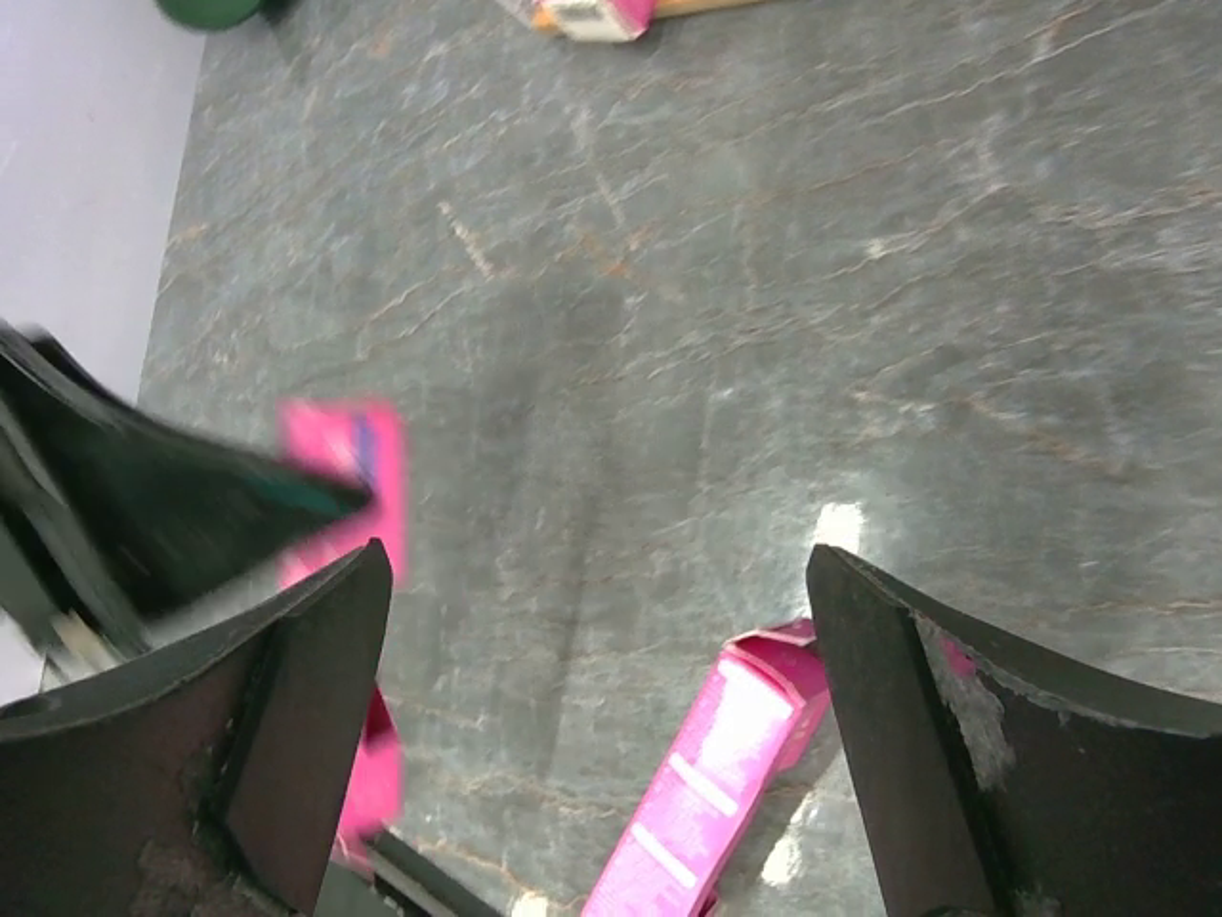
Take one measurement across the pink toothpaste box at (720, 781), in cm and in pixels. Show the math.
Real size ≈ 3.3 cm
Endpoints: (668, 753), (759, 802)
Size in pixels = sqrt((759 - 668)^2 + (802 - 753)^2) = 103 px
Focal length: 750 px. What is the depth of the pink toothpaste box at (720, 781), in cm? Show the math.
Distance = focal length * real size / size in pixels = 750 * 3.3 / 103 = 24.0 cm
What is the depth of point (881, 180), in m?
0.268
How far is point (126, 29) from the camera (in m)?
0.628
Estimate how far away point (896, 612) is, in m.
0.107
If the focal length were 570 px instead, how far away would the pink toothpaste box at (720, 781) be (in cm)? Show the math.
Distance = focal length * real size / size in pixels = 570 * 3.3 / 103 = 18.3 cm
